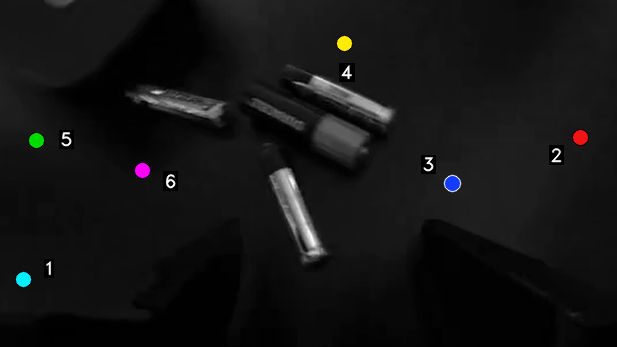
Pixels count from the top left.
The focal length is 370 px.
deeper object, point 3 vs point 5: Point 5
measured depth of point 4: 0.15 metres
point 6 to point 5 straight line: 0.06 metres
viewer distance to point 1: 0.14 metres
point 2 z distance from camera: 0.13 metres
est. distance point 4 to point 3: 0.07 metres
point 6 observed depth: 0.15 metres
